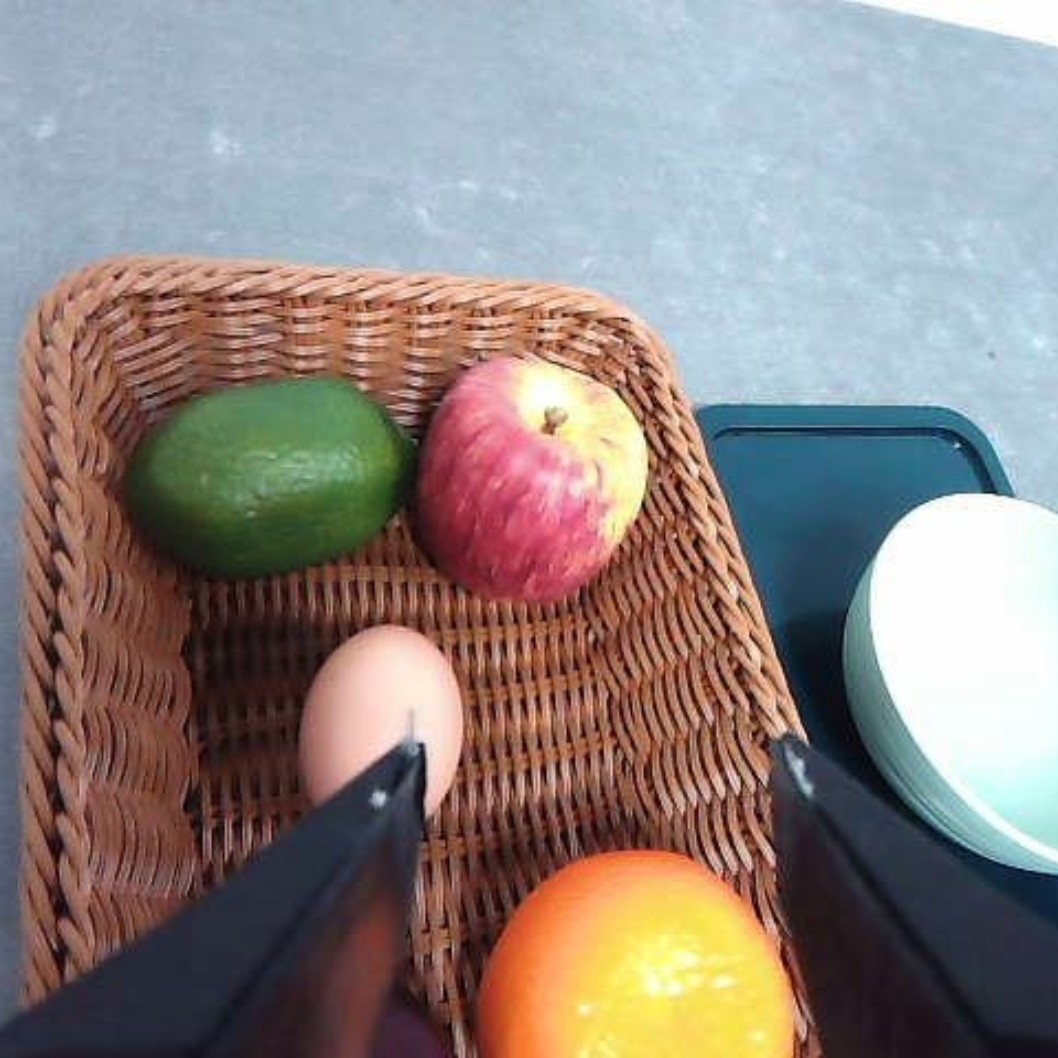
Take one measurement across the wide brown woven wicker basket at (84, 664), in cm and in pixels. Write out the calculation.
Real span ≈ 20.0 cm
Opposite edges: (23, 656), (776, 656)
Span in pixels = 776 − 23 = 753 px
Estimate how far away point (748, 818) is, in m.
0.292
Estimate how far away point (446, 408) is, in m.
0.301
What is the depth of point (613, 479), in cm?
30.1
